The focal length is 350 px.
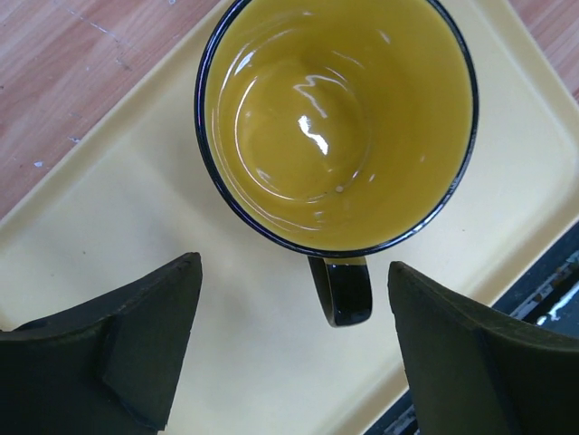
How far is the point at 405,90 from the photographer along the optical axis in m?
0.141

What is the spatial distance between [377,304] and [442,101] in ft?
0.416

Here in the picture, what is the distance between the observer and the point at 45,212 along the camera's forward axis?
175 mm

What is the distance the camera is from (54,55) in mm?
168

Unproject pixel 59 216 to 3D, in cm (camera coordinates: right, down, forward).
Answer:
(-11.9, -0.2, 17.6)

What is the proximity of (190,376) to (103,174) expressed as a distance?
12.0 centimetres

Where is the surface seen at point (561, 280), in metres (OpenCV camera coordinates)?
(0.177, 0.040, 0.232)

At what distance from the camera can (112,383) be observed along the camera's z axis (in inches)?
3.13

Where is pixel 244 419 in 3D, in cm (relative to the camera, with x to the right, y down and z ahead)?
(-3.0, 11.8, 20.9)

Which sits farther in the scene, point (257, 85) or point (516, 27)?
point (516, 27)

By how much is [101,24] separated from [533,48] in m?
0.233

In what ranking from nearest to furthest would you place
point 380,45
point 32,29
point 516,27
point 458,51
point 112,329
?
point 112,329 → point 458,51 → point 380,45 → point 32,29 → point 516,27

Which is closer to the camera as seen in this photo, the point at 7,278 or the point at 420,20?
the point at 420,20

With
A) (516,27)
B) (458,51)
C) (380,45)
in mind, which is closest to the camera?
(458,51)

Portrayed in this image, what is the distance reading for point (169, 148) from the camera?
0.180m

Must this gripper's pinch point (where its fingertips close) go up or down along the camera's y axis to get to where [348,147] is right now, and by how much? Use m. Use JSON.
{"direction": "up", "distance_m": 0.057}

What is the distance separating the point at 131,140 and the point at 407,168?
0.438ft

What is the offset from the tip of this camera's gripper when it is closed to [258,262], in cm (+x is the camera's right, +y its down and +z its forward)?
(-2.0, 0.5, 4.7)

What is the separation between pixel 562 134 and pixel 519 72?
0.157 feet

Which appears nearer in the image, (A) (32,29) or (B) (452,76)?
(B) (452,76)

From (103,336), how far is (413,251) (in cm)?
17.5

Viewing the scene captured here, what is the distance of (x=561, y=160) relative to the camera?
21.5 centimetres

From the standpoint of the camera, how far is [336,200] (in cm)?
17.9

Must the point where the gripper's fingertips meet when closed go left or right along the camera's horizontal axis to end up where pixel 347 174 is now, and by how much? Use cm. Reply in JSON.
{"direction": "right", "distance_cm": 2.8}

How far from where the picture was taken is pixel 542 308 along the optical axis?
9.19 inches

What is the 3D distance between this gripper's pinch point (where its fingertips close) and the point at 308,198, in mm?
48

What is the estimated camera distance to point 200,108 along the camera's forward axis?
0.101 metres
